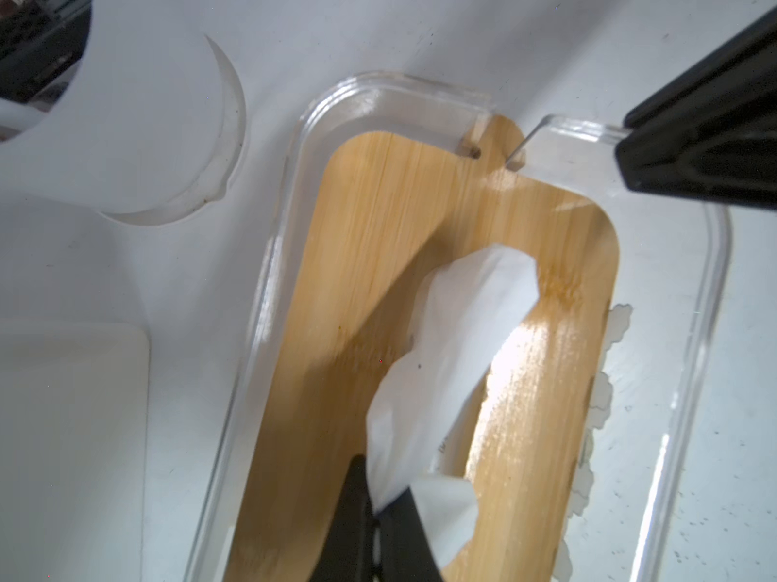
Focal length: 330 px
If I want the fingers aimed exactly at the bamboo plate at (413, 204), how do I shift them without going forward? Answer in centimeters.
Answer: 1.1 centimeters to the right, then 6.1 centimeters up.
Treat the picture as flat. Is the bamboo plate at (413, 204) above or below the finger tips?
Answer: Above.
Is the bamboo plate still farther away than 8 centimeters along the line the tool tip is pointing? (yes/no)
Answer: No.
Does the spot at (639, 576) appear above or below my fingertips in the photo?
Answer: Below.
